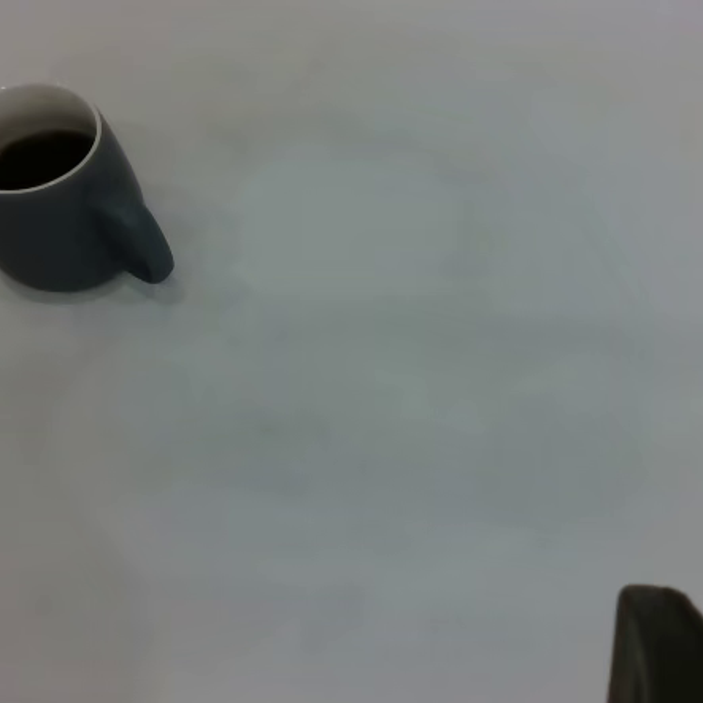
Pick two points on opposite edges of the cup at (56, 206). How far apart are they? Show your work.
Real span ≈ 11.8 cm
Endpoints: (0, 90), (94, 286)
Span in pixels = √((94 − 0)² + (286 − 90)²) = 217 px
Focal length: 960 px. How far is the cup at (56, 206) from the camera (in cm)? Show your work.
Depth = focal length × real span / span in pixels = 960 × 11.8 / 217 = 52.2 cm
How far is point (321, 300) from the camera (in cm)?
56.6
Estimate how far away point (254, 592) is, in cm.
48.5
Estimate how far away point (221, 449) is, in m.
0.521
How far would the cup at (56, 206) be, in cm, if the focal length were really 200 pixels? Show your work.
Depth = focal length × real span / span in pixels = 200 × 11.8 / 217 = 10.9 cm
